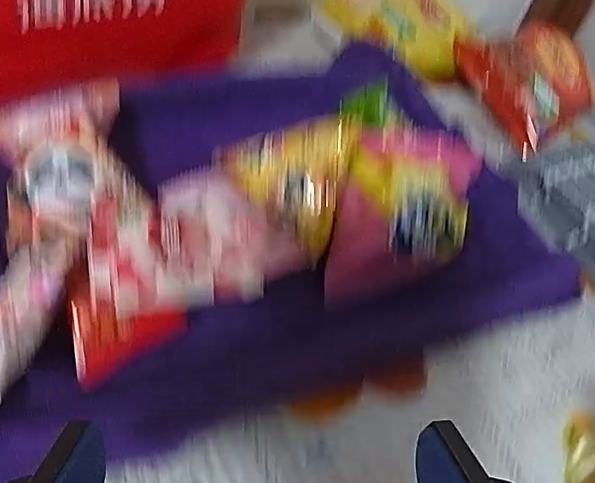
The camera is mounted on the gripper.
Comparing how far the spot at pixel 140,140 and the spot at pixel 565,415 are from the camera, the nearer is the spot at pixel 565,415.
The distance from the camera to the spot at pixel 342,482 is 22.5 cm.
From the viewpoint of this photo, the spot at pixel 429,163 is 28.1 cm away.
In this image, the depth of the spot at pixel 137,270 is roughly 23.1 cm.
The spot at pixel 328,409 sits 24.6 cm from the camera.
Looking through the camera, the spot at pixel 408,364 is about 27.2 cm away.
